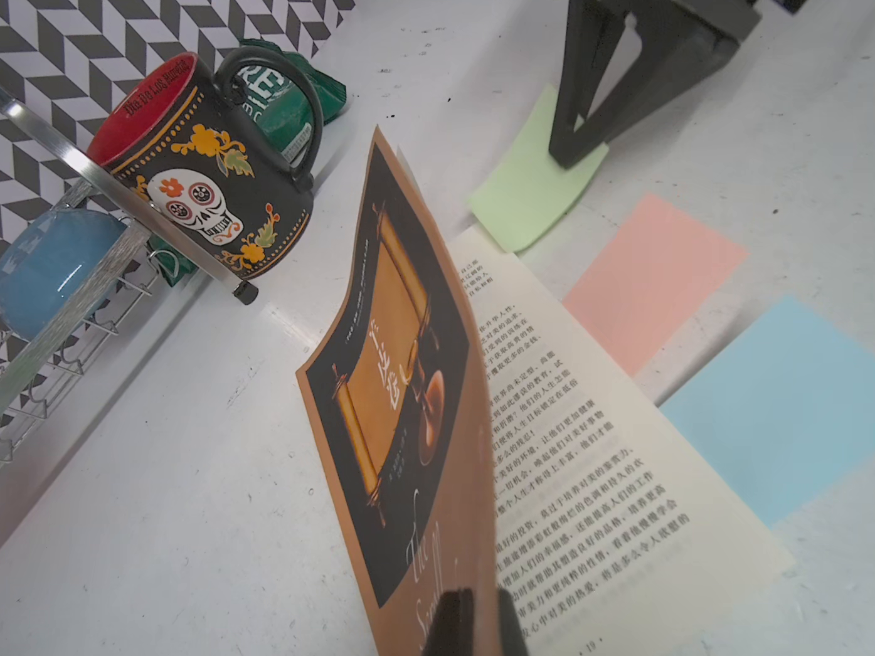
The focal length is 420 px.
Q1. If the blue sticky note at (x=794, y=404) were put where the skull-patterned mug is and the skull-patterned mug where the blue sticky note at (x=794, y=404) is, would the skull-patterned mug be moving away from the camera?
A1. no

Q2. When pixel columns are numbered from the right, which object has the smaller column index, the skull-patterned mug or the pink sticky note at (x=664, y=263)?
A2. the pink sticky note

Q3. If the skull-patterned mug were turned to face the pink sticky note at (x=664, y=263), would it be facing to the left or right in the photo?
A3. right

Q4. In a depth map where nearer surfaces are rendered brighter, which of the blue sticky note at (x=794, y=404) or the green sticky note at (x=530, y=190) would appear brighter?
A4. the blue sticky note

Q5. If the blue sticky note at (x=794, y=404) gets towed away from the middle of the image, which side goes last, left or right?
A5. left

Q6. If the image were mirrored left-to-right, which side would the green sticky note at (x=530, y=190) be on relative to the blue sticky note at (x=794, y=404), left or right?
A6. right

